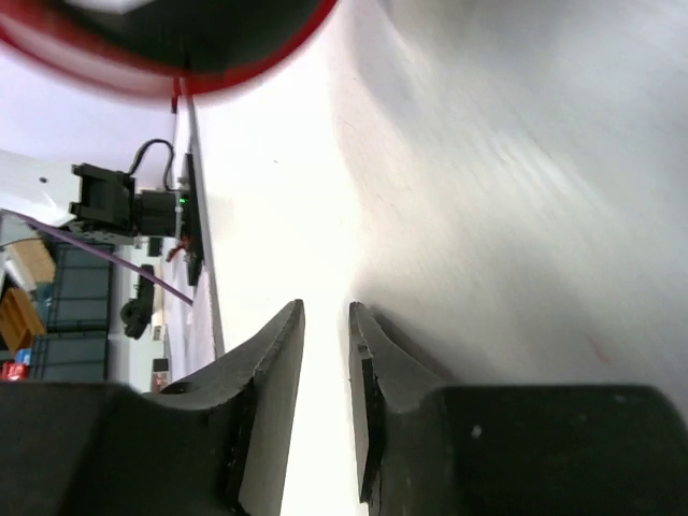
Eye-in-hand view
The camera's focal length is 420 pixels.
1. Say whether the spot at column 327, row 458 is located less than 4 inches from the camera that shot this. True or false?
false
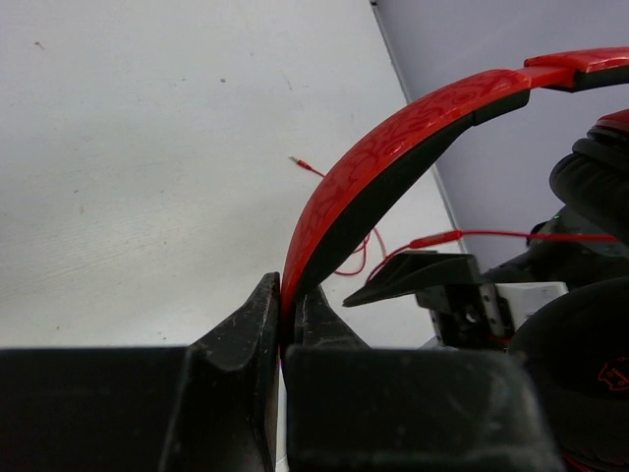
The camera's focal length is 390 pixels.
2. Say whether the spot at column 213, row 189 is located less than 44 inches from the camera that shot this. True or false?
true
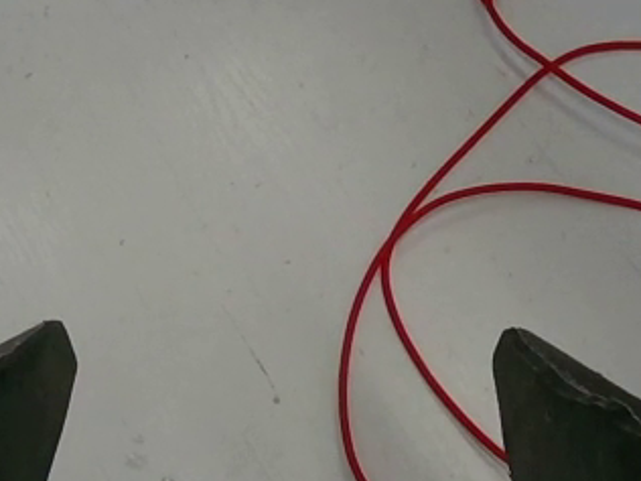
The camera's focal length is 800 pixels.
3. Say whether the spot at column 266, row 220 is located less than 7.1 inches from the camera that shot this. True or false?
false
